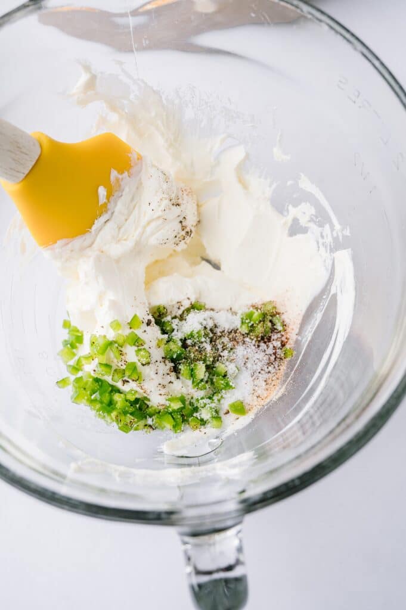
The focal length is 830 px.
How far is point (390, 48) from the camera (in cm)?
37.6
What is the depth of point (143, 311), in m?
0.347
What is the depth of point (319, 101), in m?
0.342
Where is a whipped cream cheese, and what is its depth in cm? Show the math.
Position in the image: (182, 234)
Opposite edges: (84, 67), (268, 396)
Span in pixels = sqrt((268 - 84)**2 + (396 - 67)**2) = 377 px
Real span ~ 16.5 cm
Depth = focal length * real span / span in pixels = 830 * 16.5 / 377 = 36.3 cm
